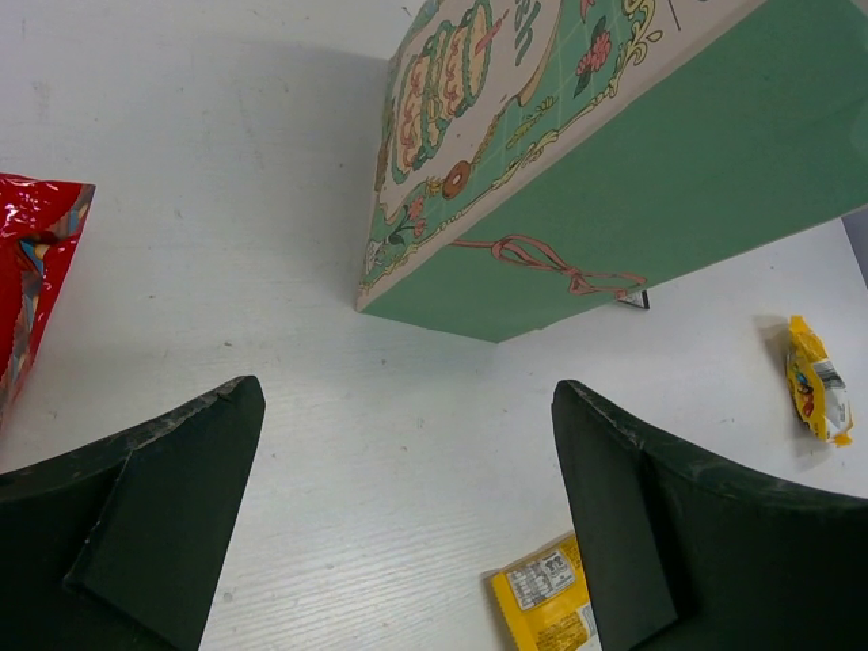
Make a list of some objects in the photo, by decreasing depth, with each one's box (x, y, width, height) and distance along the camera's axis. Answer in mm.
1. yellow snack packet: [787, 316, 66, 130], 501 mm
2. yellow snack packet: [491, 534, 106, 117], 332 mm
3. red snack bag: [0, 174, 95, 246], 234 mm
4. green decorated box: [358, 0, 510, 342], 193 mm

